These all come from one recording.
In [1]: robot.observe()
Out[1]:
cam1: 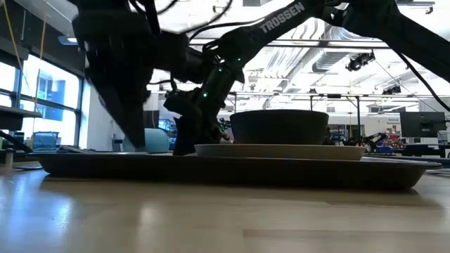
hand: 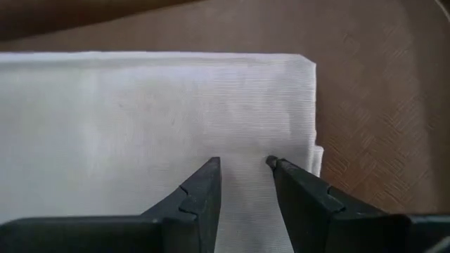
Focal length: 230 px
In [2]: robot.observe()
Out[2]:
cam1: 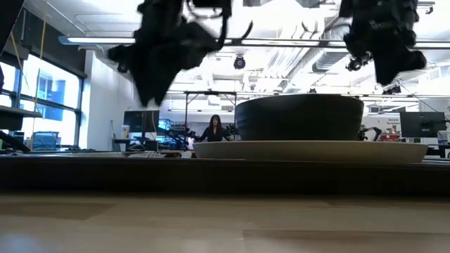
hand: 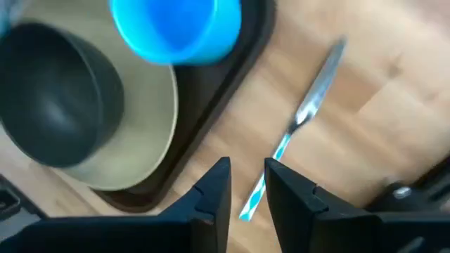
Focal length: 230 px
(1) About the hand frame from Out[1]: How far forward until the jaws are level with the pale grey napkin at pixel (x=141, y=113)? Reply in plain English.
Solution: I'd say 2.7 cm.
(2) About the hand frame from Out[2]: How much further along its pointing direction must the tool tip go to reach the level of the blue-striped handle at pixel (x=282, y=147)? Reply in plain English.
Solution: Something like 14.1 cm.
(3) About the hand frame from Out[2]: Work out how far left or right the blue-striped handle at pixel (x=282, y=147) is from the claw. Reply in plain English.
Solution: It comes to 5.0 cm right.
